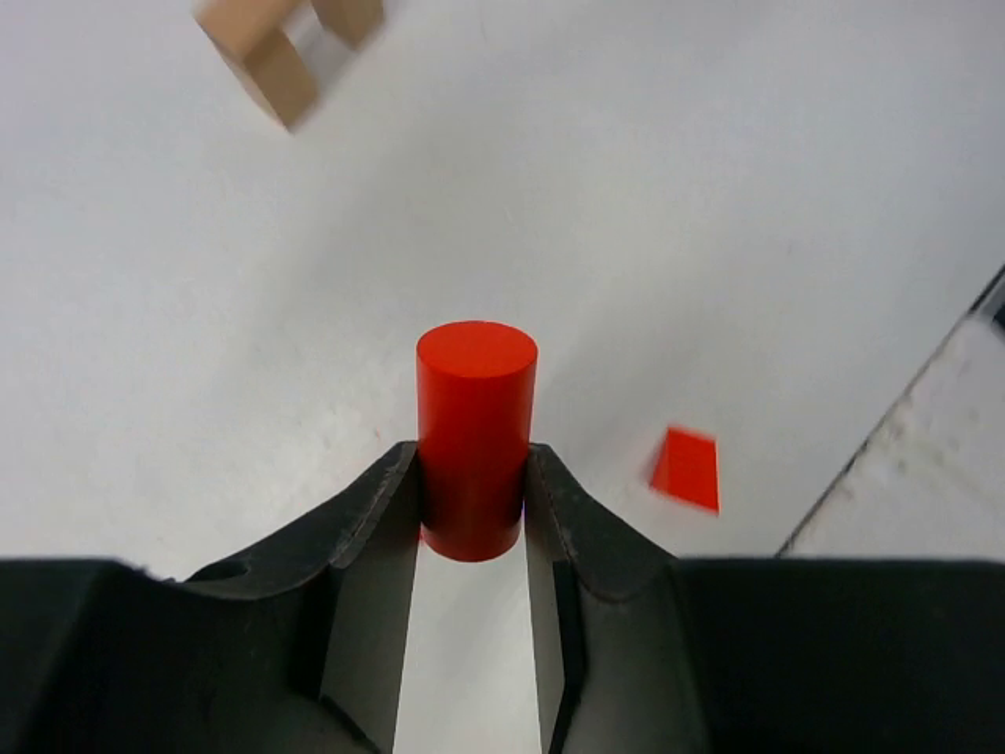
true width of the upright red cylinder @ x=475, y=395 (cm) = 2.2
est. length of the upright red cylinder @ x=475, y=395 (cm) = 5.4
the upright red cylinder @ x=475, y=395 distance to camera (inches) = 4.4
